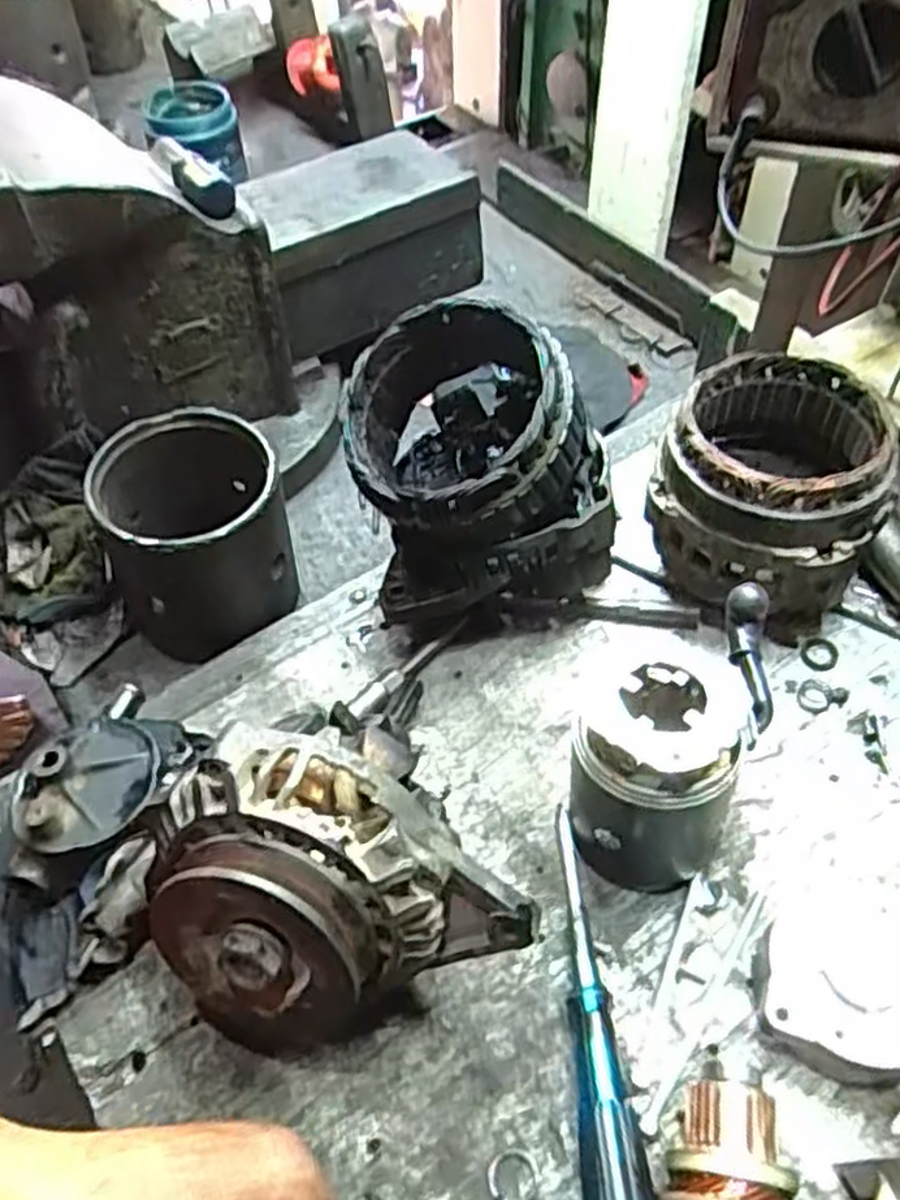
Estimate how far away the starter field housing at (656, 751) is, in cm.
43.6
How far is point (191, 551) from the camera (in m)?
0.508
